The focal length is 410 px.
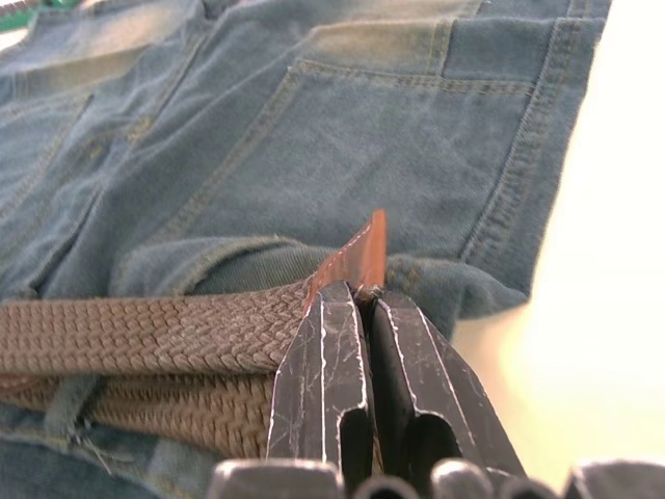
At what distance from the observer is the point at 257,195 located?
0.196 meters

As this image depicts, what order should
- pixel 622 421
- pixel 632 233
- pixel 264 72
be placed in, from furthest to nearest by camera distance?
pixel 264 72
pixel 632 233
pixel 622 421

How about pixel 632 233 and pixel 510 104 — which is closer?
pixel 632 233

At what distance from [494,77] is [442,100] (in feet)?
0.097

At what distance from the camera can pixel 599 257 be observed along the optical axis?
14.3cm

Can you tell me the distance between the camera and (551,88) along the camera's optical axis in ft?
0.631

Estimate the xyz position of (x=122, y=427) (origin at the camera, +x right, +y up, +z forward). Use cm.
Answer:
(-7.5, -6.2, 14.0)

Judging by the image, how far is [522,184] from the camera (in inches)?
6.45

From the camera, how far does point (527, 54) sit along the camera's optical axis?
0.688 ft

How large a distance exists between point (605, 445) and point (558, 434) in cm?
1.1

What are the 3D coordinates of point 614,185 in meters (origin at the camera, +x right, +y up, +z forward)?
(0.111, 0.025, 0.161)

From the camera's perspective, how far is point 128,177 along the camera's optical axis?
0.703 ft

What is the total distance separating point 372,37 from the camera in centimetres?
25.6

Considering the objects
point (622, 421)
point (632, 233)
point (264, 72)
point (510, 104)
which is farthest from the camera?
point (264, 72)

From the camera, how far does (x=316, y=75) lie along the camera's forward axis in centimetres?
24.2

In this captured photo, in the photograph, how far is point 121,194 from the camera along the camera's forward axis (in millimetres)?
207

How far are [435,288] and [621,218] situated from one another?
0.081 metres

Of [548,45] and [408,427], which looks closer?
[408,427]

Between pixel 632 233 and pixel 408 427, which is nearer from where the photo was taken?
pixel 408 427

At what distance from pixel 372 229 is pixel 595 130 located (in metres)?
0.140

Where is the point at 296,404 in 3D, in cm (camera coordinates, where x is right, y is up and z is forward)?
(-0.6, -2.3, 6.1)

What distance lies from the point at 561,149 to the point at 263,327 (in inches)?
5.61

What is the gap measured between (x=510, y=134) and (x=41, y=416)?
0.225 metres
